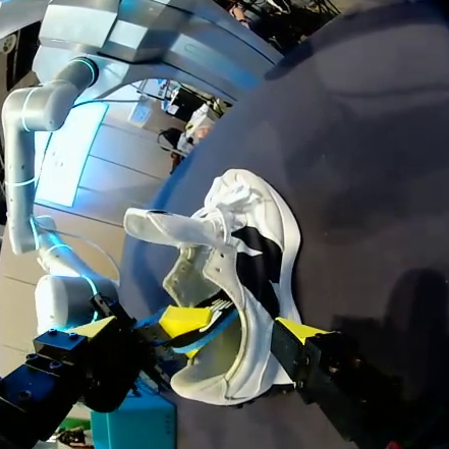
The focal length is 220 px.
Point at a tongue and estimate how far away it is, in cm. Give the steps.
Pixel: (150, 225)
Opposite edges: (168, 244), (173, 214)
Size in the image = √((173 − 168)² + (244 − 214)²) = 30 px
Real size ≈ 2.4 cm
Depth = focal length × real size ÷ size in the image = 220 × 2.4 ÷ 30 = 17.6 cm
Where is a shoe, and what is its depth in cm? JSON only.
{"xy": [237, 245], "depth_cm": 19.2}
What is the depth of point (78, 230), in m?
1.978
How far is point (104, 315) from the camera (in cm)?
19.4
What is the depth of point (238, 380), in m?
0.146
